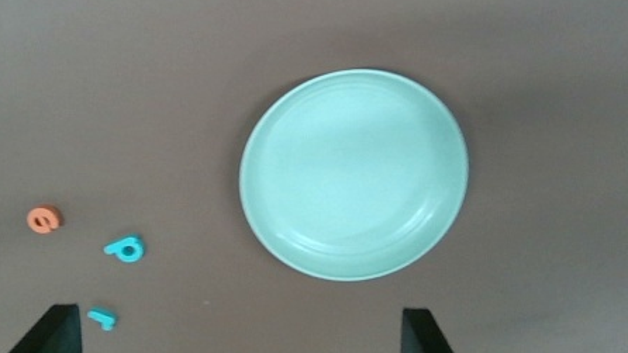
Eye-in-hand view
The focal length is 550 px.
distance left right from fingers to the glossy mint-green plate at <355, 168>, in inches?
Answer:
Looks like 3.2 in right.
Approach-axis distance from fingertips to the glossy mint-green plate at <355, 168>, please. (in inches)
Answer:
13.0 in.
